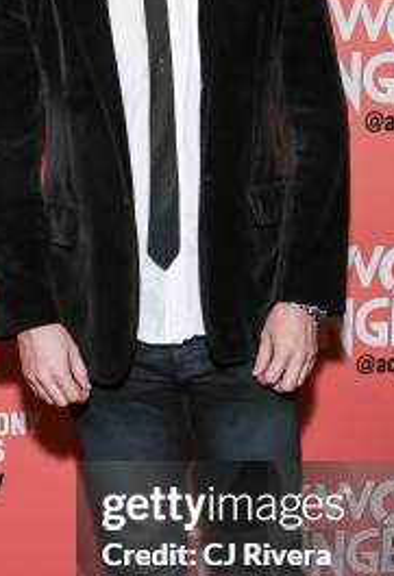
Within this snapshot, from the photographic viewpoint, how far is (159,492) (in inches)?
85.3

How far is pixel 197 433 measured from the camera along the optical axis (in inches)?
86.9

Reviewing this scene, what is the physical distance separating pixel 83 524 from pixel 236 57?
4.31 ft

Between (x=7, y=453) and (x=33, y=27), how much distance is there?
114 cm

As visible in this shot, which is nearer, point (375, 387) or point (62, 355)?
point (62, 355)

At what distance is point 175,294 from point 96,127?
0.33 meters

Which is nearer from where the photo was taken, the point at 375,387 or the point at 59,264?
the point at 59,264

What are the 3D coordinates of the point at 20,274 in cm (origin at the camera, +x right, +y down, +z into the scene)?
(-32, -2, 210)

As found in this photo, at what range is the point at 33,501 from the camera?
2868mm

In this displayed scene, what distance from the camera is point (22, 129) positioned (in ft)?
7.05

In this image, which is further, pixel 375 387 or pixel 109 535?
pixel 375 387

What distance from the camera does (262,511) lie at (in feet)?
7.15

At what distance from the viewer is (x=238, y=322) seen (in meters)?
2.10

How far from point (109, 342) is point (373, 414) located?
43.3 inches

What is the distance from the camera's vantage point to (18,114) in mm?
2149

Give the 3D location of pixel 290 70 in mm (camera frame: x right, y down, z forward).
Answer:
(172, -401, 2162)

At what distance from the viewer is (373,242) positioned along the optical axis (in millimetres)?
2927

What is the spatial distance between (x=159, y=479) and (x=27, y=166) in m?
0.63

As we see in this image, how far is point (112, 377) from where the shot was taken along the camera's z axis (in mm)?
2104

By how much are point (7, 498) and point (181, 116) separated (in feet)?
3.93

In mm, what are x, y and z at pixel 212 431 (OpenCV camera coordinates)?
(28, 268, 2168)
